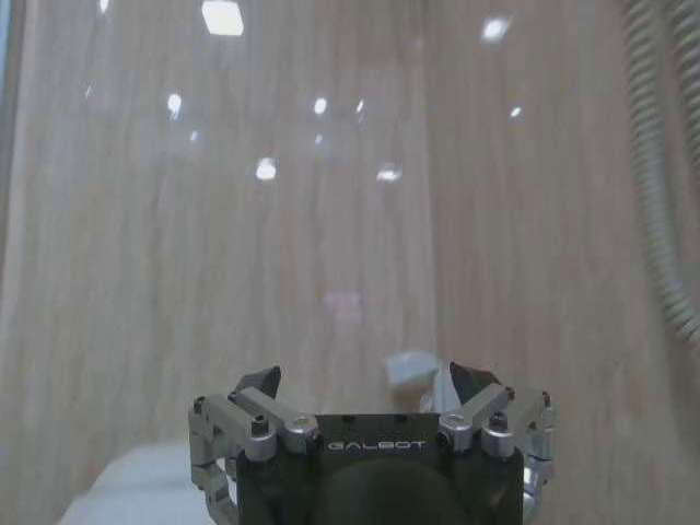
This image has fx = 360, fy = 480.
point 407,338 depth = 0.782 m.
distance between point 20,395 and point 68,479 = 0.166 m.
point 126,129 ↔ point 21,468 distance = 0.568 m.
